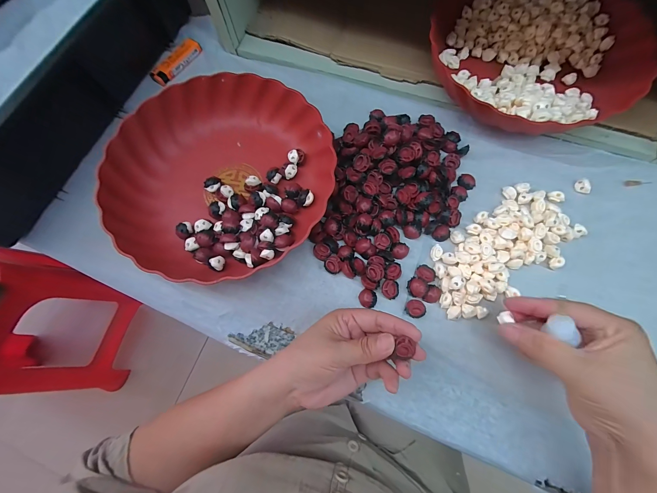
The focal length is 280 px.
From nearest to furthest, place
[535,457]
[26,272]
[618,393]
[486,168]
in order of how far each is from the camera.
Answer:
[618,393], [535,457], [486,168], [26,272]

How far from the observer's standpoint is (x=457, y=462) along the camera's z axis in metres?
0.353

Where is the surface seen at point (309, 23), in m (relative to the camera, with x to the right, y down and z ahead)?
(-0.028, -0.316, 0.400)

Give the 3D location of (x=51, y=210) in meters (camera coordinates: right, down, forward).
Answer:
(-0.337, -0.044, 0.343)

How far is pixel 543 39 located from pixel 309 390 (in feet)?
1.614

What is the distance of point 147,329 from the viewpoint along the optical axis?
100.7cm

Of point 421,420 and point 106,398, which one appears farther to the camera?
point 106,398

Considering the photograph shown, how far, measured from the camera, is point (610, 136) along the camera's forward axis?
1.127ft

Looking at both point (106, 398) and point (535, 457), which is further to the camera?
point (106, 398)

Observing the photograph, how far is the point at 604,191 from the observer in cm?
32.5

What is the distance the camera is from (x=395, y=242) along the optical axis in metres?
0.307

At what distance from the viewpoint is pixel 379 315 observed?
0.248m

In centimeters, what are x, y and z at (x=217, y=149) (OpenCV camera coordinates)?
(-14.5, -12.6, 36.8)

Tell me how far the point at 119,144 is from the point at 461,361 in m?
0.434

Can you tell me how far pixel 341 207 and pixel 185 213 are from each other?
19.6 centimetres

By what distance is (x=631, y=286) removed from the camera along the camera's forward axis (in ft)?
0.968

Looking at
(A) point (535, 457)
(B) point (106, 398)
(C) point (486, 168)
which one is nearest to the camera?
(A) point (535, 457)

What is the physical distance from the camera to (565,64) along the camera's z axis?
14.25 inches

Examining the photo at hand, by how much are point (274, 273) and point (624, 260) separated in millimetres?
376

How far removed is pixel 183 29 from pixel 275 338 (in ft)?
1.570

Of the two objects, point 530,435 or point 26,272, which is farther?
point 26,272

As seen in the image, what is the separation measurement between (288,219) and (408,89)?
23.9cm

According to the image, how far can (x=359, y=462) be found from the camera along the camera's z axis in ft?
0.968
